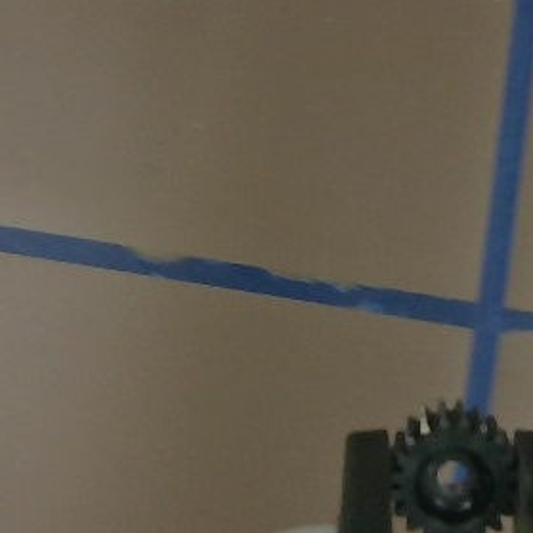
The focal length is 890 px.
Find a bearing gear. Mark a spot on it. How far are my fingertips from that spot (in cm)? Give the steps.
Where the fingertips would meet: pixel (452, 491), depth ≈ 16.0 cm
Bearing gear: pixel (455, 465), depth ≈ 14.9 cm
Forward = object depth − fingertip depth = 14.9 − 16.0 = -1.1 cm
Right of the fingertips ≈ 0.0 cm
Down from the fingertips ≈ -0.9 cm
Distance = √(forward² + right² + down²) = √((-1.1)² + 0.0² + (-0.9)²) = 1.4 cm
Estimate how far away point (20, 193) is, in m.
0.328
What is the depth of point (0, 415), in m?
0.338
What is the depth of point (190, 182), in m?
0.323
